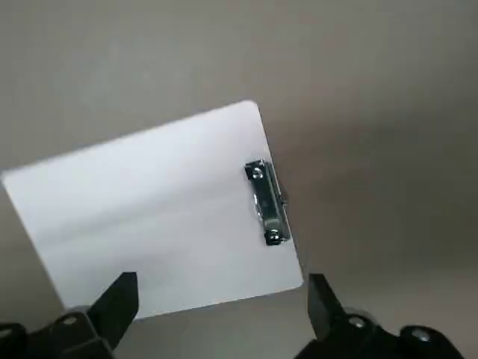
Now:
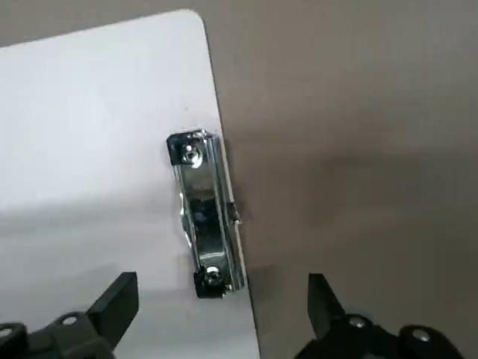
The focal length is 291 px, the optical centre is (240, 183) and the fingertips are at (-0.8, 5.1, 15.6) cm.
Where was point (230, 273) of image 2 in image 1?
[282, 230]
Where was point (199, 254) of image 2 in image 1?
[265, 221]
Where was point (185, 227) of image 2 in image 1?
[257, 210]
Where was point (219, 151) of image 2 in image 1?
[271, 169]
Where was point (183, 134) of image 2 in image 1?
[252, 163]
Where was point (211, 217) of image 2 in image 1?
[271, 203]
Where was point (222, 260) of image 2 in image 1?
[277, 224]
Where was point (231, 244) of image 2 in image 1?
[282, 215]
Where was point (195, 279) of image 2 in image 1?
[265, 236]
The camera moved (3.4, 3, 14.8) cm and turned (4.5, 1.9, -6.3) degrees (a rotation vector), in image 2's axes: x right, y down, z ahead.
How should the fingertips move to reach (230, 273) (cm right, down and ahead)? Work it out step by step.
In image 1: (282, 230)
Lens distortion: small
With the camera's turn undone = (282, 230) rotated by (-4.5, -1.9, 6.3) degrees = (266, 257)
Parallax in x = 266 - 230 = 36 px
Pixels from centre = 266 - 240 = 26 px
Depth = (focal length * move right - pixels from centre * move ahead) / parallax = (291 * 3.4 - 26 * 14.8) / 36 = (989.4 - 384.8) / 36 = 604.6 / 36 = 16.8 cm
Right of the camera = (x - centre x) * depth / focal length = (230 - 240) * 16.8 / 291 = -0.6 cm
Down from the camera = (y - centre y) * depth / focal length = (273 - 183) * 16.8 / 291 = 5.2 cm
From the fingertips = (right, down, depth) - fingertips = (-0.6, 5.2, 16.8) - (-0.8, 5.1, 15.6) = (0.2, 0.1, 1.2) cm
If I closed now, would that point be between the fingertips? maybe
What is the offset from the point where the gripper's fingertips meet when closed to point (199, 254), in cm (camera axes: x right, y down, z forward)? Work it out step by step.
In image 1: (265, 221)
Lens distortion: small
With the camera's turn undone = (265, 221) rotated by (-4.5, -1.9, 6.3) degrees = (250, 246)
Parallax in x = 250 - 199 = 51 px
Pixels from centre = 250 - 240 = 10 px
Depth = (focal length * move right - pixels from centre * move ahead) / parallax = (291 * 3.4 - 10 * 14.8) / 51 = (989.4 - 148) / 51 = 841.4 / 51 = 16.5 cm
Right of the camera = (x - centre x) * depth / focal length = (199 - 240) * 16.5 / 291 = -2.3 cm
Down from the camera = (y - centre y) * depth / focal length = (254 - 183) * 16.5 / 291 = 4.0 cm
From the fingertips = (right, down, depth) - fingertips = (-2.3, 4.0, 16.5) - (-0.8, 5.1, 15.6) = (-1.5, -1.1, 0.9) cm
If I closed now, would that point be between the fingertips? maybe
